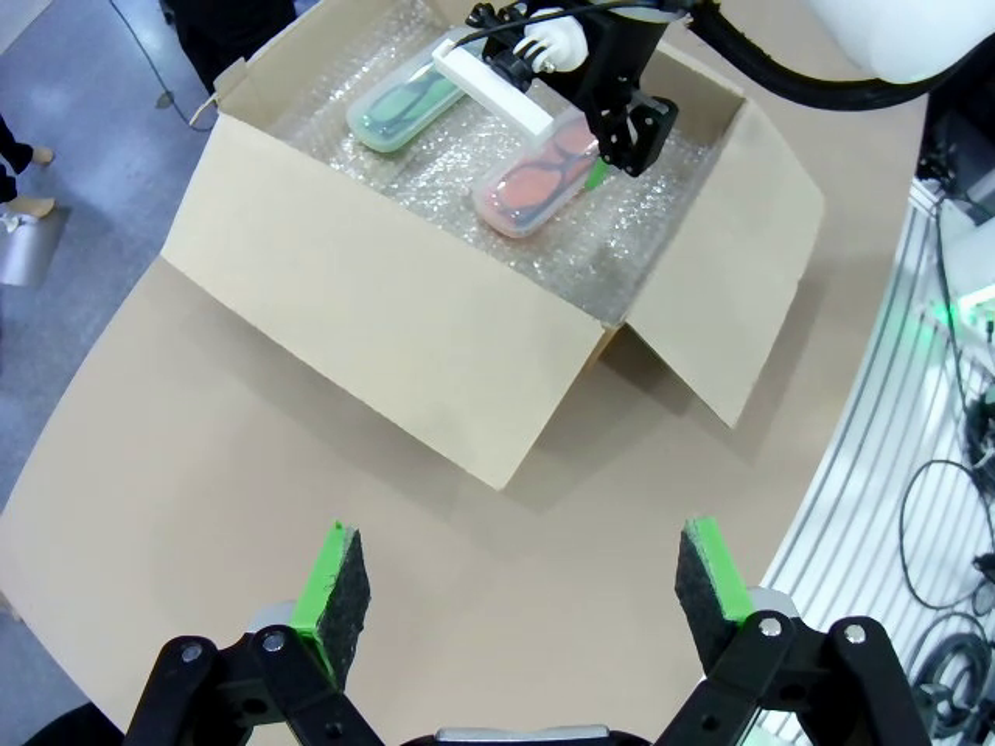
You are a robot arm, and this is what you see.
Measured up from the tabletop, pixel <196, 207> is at 66 millimetres.
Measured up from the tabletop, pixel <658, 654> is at 0 millimetres.
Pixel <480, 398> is 69 millimetres above the tabletop.
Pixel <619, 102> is 141 millimetres above the tabletop.
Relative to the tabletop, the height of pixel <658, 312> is 105 millimetres.
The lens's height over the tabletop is 417 millimetres.
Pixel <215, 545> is 0 millimetres above the tabletop.
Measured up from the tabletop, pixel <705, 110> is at 65 millimetres.
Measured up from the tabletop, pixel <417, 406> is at 56 millimetres.
